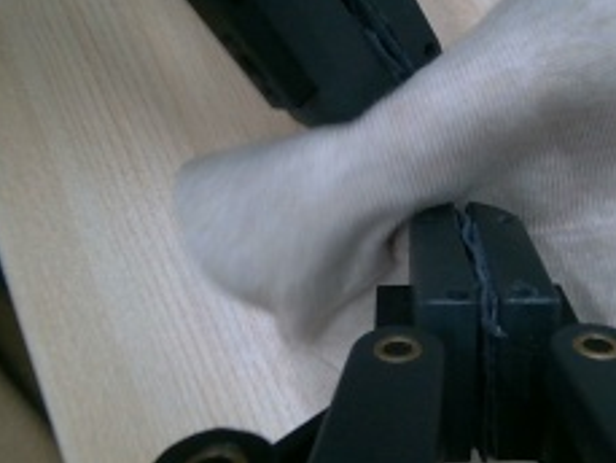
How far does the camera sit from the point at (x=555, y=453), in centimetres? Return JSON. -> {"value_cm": 6.0}
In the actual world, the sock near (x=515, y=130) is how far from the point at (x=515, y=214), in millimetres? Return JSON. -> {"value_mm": 13}
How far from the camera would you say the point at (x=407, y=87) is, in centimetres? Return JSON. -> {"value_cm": 9.0}
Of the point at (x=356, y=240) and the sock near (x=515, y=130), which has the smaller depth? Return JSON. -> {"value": "sock near (x=515, y=130)"}
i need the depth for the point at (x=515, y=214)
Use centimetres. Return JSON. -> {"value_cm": 8.2}
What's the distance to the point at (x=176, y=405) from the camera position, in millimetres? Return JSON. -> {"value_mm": 141}
